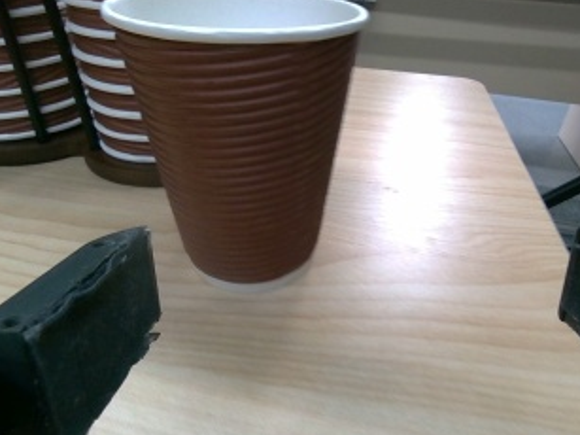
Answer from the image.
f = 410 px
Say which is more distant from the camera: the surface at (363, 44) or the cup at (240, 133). the surface at (363, 44)
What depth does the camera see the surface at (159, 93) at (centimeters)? 13.0 cm
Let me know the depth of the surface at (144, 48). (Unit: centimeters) 12.2 cm
